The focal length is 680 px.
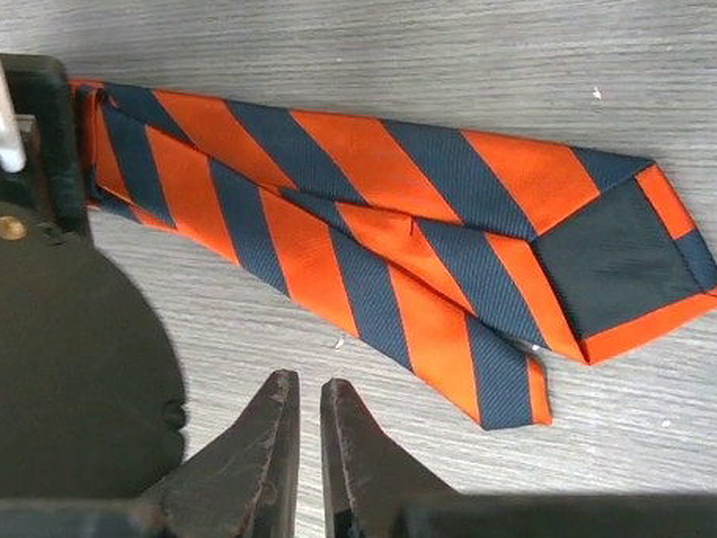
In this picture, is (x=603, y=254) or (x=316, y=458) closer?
(x=603, y=254)

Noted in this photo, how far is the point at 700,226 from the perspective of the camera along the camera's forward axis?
0.211 meters

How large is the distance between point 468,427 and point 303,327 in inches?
3.05

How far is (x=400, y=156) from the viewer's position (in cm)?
23.7

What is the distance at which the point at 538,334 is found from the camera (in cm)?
23.2

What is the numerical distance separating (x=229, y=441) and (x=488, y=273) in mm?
145

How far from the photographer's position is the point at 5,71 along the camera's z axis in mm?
168

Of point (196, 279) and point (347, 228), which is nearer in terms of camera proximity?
point (347, 228)

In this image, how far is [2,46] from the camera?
0.304 meters

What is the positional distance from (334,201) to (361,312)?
0.043m

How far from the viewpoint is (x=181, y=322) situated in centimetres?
30.8

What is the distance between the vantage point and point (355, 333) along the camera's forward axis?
0.851 ft

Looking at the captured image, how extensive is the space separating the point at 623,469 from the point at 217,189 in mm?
183

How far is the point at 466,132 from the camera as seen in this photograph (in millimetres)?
229

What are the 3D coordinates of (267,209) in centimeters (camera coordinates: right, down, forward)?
(-3.5, -2.2, 25.9)

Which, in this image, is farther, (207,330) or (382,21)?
(207,330)

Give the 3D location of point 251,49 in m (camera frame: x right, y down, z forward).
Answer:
(-0.040, -0.081, 0.255)

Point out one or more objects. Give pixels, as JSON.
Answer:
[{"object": "striped tie", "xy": [402, 225]}]
